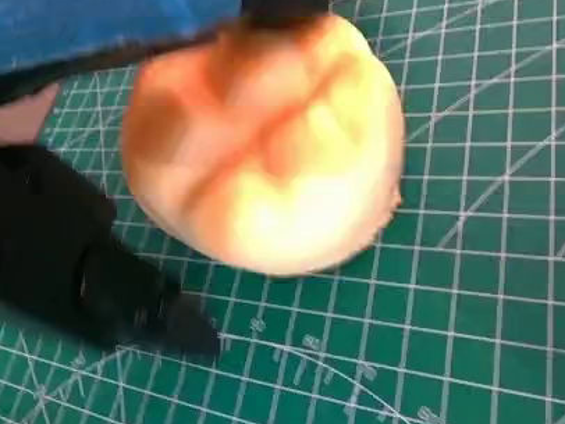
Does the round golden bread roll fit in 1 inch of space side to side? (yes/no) No.
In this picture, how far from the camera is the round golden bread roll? 4.9 inches.
